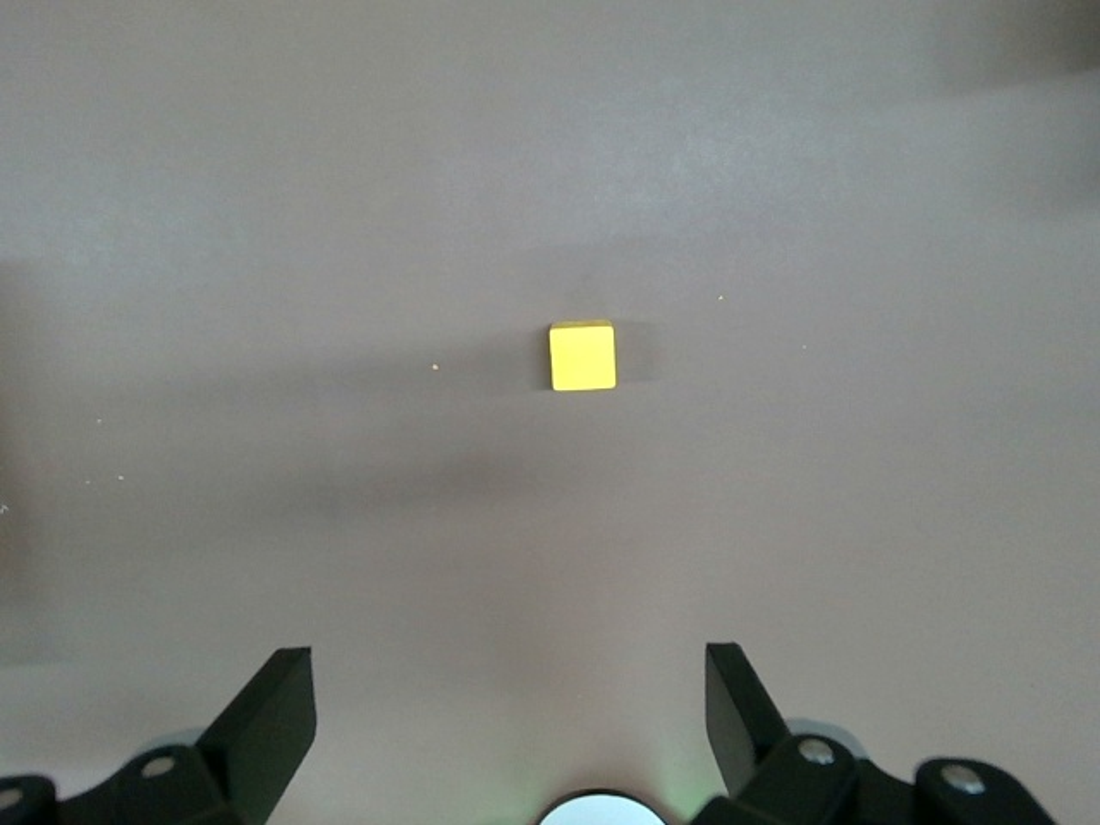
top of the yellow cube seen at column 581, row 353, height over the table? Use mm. 46
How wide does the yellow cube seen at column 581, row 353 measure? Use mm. 50
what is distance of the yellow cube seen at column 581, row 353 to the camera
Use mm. 520
